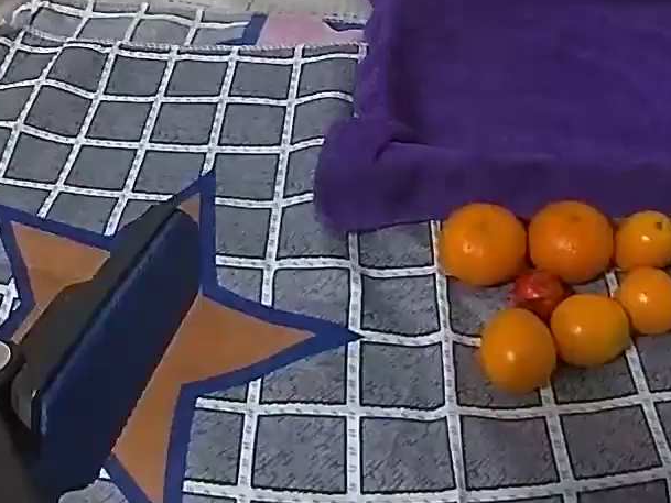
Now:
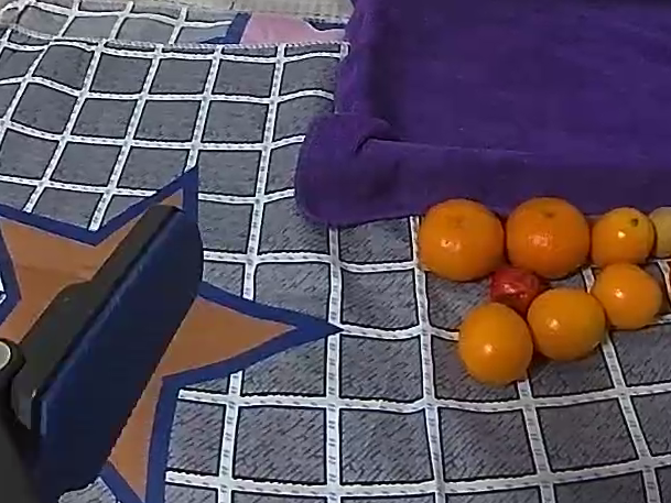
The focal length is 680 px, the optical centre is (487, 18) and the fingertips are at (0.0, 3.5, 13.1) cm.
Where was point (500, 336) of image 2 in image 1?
[523, 342]
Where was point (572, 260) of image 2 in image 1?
[595, 264]
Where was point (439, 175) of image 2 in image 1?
[461, 179]
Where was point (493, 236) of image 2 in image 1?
[515, 239]
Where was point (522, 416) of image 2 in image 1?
[545, 423]
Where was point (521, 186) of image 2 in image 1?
[545, 190]
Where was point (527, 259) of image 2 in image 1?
[550, 263]
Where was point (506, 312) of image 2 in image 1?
[528, 317]
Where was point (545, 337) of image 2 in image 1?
[568, 343]
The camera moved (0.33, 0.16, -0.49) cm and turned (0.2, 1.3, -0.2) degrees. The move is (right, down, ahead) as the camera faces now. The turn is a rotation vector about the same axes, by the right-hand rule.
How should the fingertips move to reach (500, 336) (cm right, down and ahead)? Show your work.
In image 1: (523, 342)
Lens distortion: too large to triangulate
Depth by eye ≈ 25.9 cm
Right of the camera ≈ 0.5 cm
Down from the camera ≈ 13.1 cm
Offset = (right, down, depth) − fingertips = (0.5, 13.1, 25.9) − (0.0, 3.5, 13.1) = (0.5, 9.6, 12.8) cm
Between the fingers? no
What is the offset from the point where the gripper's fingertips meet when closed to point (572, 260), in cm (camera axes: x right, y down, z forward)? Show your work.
In image 1: (595, 264)
Lens distortion: too large to triangulate
Depth by eye ≈ 30.7 cm
Right of the camera ≈ 4.0 cm
Down from the camera ≈ 11.5 cm
Offset = (right, down, depth) − fingertips = (4.0, 11.5, 30.7) − (0.0, 3.5, 13.1) = (4.0, 8.0, 17.6) cm
Between the fingers? no
